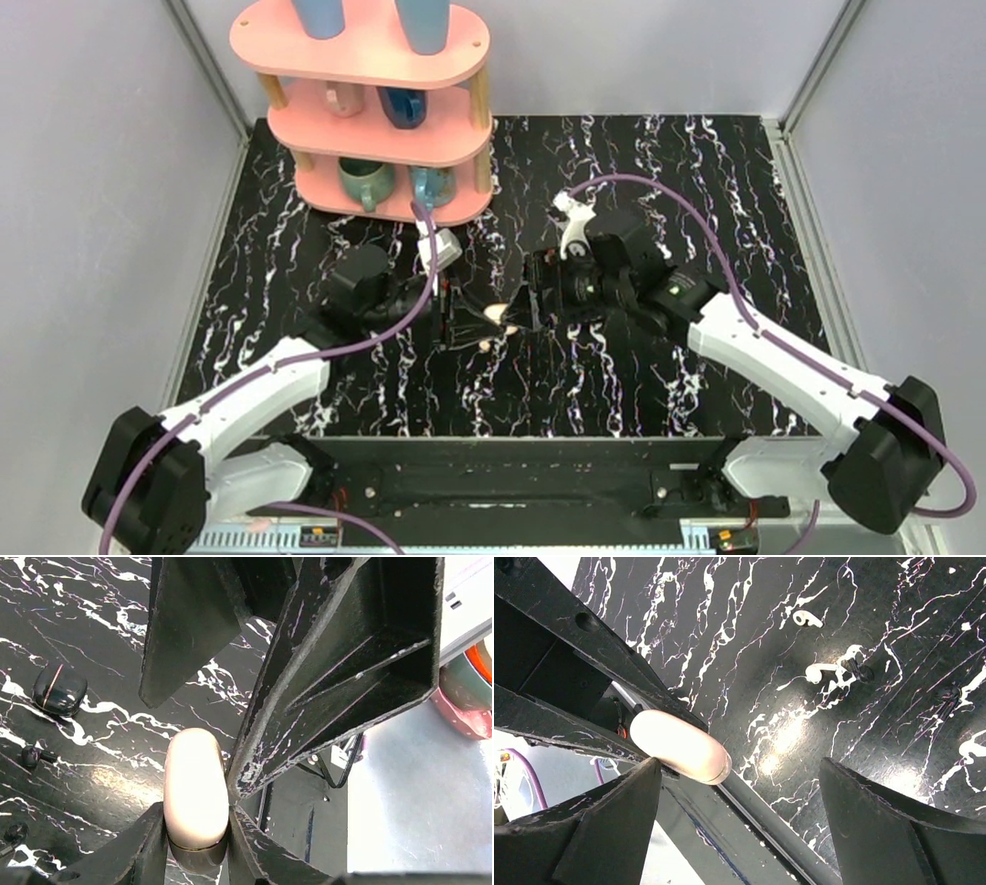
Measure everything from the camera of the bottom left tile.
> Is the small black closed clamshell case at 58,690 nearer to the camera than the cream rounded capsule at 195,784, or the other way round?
The cream rounded capsule.
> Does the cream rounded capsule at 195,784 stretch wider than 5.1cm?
No.
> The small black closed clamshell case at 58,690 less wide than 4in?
Yes.
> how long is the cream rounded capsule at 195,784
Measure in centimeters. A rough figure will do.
Approx. 5cm.
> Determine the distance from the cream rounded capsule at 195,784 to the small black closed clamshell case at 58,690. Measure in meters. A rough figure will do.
Approx. 0.26m.
